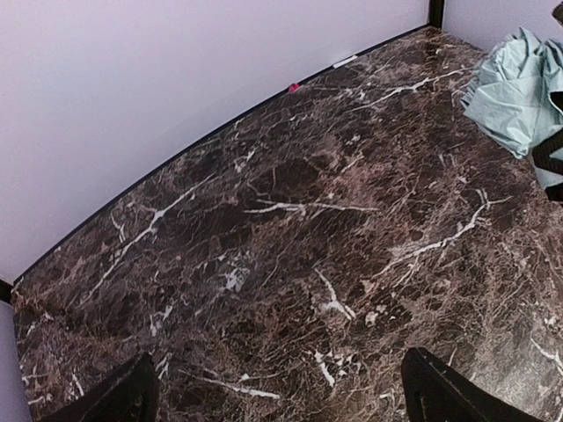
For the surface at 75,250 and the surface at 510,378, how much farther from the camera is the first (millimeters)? 212 mm.
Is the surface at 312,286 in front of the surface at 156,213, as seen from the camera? Yes.
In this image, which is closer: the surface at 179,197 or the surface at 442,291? The surface at 442,291.
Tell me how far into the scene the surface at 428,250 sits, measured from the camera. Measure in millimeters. 312 mm.
